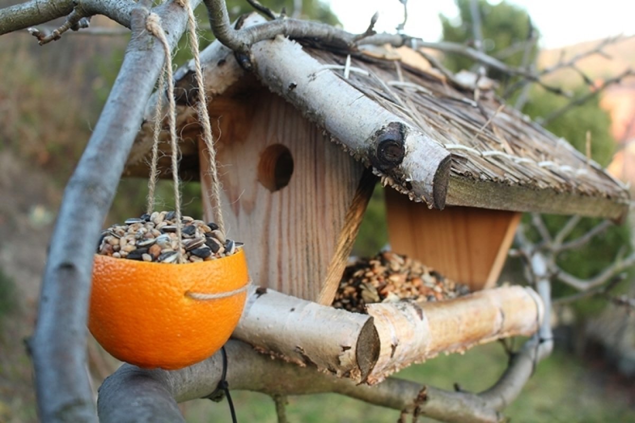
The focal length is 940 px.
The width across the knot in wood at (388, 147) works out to 1.7 cm.
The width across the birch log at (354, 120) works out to 3.0 cm.
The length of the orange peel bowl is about 7.8 cm.
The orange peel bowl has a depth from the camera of 45.8 cm.
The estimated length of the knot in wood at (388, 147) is 2.7 cm.
